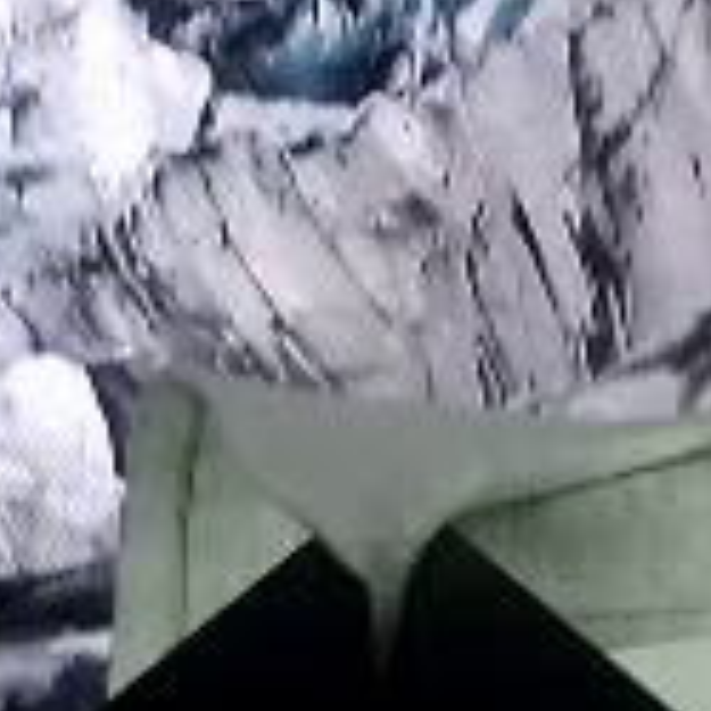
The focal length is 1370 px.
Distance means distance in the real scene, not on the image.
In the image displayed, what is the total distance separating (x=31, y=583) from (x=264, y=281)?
0.08 m

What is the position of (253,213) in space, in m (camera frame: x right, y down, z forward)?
(-0.022, -0.031, 0.299)

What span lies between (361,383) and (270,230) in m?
0.04

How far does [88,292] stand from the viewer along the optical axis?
0.922 ft

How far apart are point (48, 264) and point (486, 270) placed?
0.349 ft

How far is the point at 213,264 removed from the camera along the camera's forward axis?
0.967ft

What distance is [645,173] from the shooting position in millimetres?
347

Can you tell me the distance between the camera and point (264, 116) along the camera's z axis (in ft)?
0.98

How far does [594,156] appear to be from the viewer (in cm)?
33.9

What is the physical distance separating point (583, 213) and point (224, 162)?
0.316 ft

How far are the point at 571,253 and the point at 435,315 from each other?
4.2 cm

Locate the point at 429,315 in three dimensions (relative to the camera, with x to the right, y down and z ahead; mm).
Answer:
(17, -9, 321)

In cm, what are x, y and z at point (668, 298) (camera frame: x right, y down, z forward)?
(8.1, -1.5, 35.1)

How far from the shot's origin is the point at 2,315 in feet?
0.89

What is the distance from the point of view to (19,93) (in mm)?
272

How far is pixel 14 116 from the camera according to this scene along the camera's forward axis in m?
0.27

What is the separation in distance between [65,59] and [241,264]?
0.188 ft

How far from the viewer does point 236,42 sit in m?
0.29
